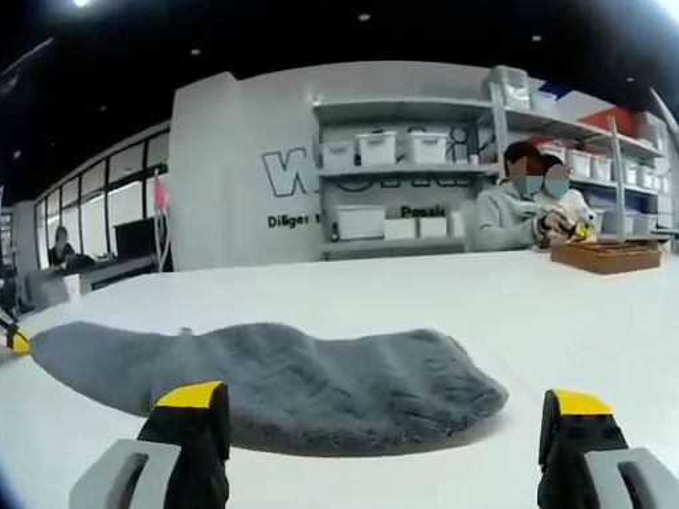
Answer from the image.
Q: depth of the towel @ (282, 377)
A: 226 mm
Q: camera to the spot at pixel (495, 64) distance pls
A: 2211 mm
Q: Give an estimate of the distance between the spot at pixel (503, 372) and the towel @ (282, 377).
A: 208 mm
Q: I'm wondering how far the spot at pixel (518, 208) is from the spot at pixel (236, 312).
A: 1284 mm
Q: Is the spot at pixel (518, 208) farther from the camera than the spot at pixel (195, 120), or is it the other way around?
A: the spot at pixel (195, 120)
Q: Now find how far the spot at pixel (495, 64) is from the spot at pixel (432, 274).
A: 3034 mm
